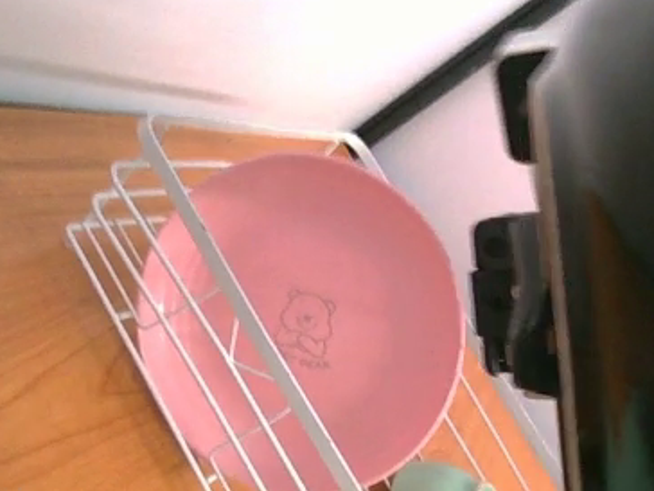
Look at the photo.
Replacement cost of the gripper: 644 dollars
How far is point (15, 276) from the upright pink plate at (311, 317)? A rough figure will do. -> 170 millimeters.
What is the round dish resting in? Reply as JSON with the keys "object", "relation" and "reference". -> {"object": "plate", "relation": "in", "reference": "wire rack"}
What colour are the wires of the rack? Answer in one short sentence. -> The wires of the rack are white.
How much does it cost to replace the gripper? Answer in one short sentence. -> Replacing the gripper costs 644 dollars.
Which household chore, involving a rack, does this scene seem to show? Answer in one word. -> Dishwashing
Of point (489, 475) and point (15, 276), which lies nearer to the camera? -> Point (15, 276).
